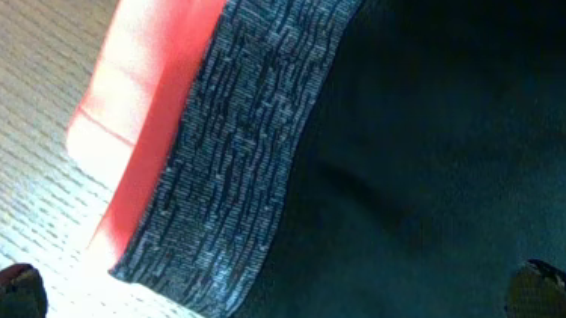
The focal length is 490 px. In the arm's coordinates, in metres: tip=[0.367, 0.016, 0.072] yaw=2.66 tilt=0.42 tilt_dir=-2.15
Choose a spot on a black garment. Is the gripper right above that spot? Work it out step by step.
Black garment: at (532, 128)
Spot straight below the gripper: (265, 200)
Offset right in the image ≈ 0.097 m
Offset up in the image ≈ 0.027 m
Image right, in the arm's axes = (cos(yaw), sin(yaw)) = (cos(2.66), sin(2.66)) = (-0.886, 0.463)
Image up, in the arm's axes = (-sin(yaw), cos(yaw)) = (-0.463, -0.886)
Move = offset right × image right + offset up × image up = 0.097 × (-0.886, 0.463) + 0.027 × (-0.463, -0.886) = (-0.098, 0.021) m
New position = tip + move = (0.367, 0.016) + (-0.098, 0.021) = (0.269, 0.037) m
Length of the move = √((-0.098)² + 0.021²) = 0.100 m
Lined up (within 0.02 m)? 0.100 ≥ 0.02, so no
